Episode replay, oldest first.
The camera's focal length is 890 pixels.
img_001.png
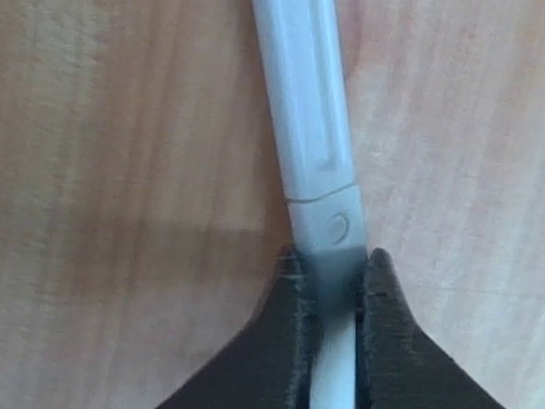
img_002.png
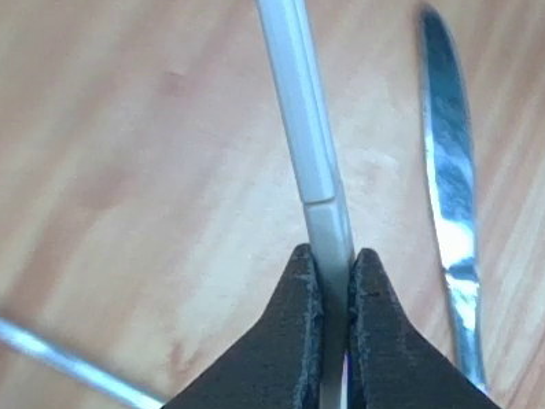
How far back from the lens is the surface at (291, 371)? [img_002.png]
Looks like 3.7 inches.
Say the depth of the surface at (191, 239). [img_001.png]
Roughly 6.0 inches.
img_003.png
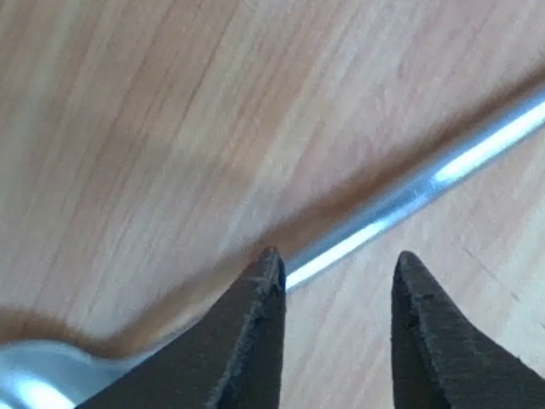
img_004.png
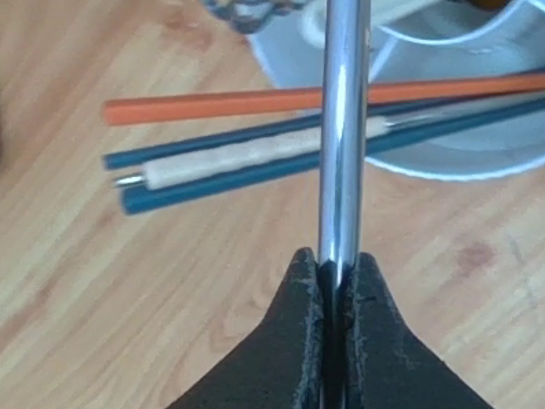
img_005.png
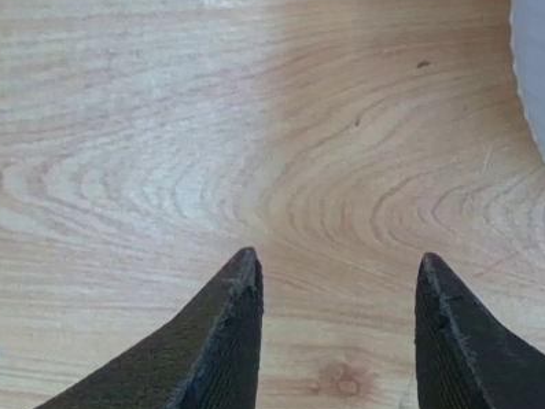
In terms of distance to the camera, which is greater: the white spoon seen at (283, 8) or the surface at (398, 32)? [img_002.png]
That's the surface at (398, 32).
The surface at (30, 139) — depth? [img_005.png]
I'd estimate 9.2 inches.
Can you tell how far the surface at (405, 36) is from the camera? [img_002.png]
Close to 14.9 inches.
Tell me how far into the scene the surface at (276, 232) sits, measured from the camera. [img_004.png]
16.5 inches or so.
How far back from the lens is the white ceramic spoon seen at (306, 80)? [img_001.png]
Its depth is about 5.5 inches.
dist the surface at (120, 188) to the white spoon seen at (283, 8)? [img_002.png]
Roughly 8.7 inches.
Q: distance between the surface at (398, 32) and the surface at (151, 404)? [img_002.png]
That's roughly 7.2 inches.
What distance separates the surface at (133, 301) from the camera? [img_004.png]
It's about 17.8 inches away.
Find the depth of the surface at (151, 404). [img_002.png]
Roughly 13.6 inches.
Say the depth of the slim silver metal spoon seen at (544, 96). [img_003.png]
Estimated at 7.1 inches.
